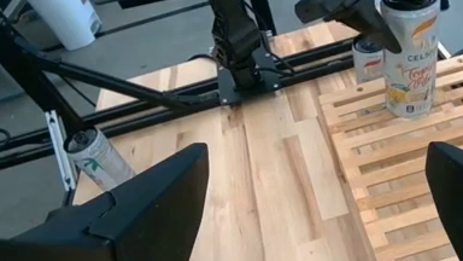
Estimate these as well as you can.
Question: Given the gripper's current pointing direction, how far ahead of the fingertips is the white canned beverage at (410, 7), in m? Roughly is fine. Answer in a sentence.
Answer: The gripper's remaining advance to be level with the white canned beverage at (410, 7) is 0.28 m.

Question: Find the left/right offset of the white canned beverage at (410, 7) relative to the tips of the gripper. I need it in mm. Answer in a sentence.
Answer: Compared with the fingertips, the white canned beverage at (410, 7) sits off to the side by 110 mm right.

